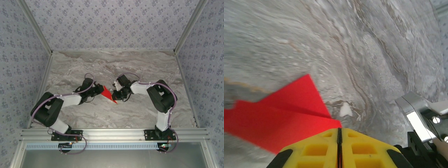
[request] The red paper near (284, 119) to the spot at (389, 44), how far? No need to be exact.
[reply] Somewhere around 23 centimeters.
[request] Am I right that the red paper near (284, 119) is closer to the camera than the spot at (346, 89), or not?
[reply] Yep
[request] I need to know: is the spot at (318, 136) nearer the camera than the spot at (401, 84) is?
[reply] Yep
[request] Does the spot at (389, 44) appear closer to the camera than the spot at (295, 117) in this picture?
[reply] Nope
[request] How far into the scene is the spot at (368, 71), counting from the camera? No need to be exact.
[reply] Depth: 21 centimeters.
[request] Please give distance of the spot at (295, 117) from the spot at (346, 89). No need to be exact.
[reply] 7 centimeters
[request] Would you say the spot at (390, 123) lies more than 10 centimeters from where the camera is?
[reply] Yep
